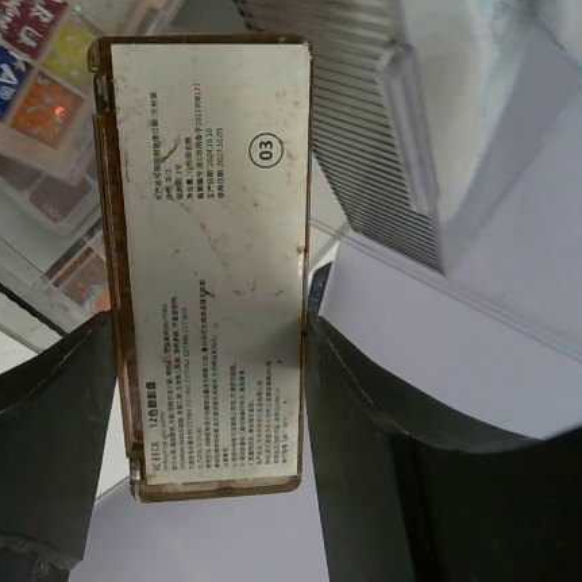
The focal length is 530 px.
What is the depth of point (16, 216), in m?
0.164
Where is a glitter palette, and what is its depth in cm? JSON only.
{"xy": [4, 29], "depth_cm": 13.2}
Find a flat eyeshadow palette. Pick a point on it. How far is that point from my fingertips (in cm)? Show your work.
Where the fingertips would meet: pixel (210, 325), depth ≈ 14.9 cm
Flat eyeshadow palette: pixel (207, 259), depth ≈ 13.2 cm
Forward = object depth - fingertip depth = 13.2 - 14.9 = -1.7 cm
Right of the fingertips ≈ 0.0 cm
Down from the fingertips ≈ -1.8 cm
Straight-line distance = √(forward² + right² + down²) = √((-1.7)² + 0.0² + (-1.8)²) = 2.5 cm
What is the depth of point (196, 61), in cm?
11.7
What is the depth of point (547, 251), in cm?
39.3
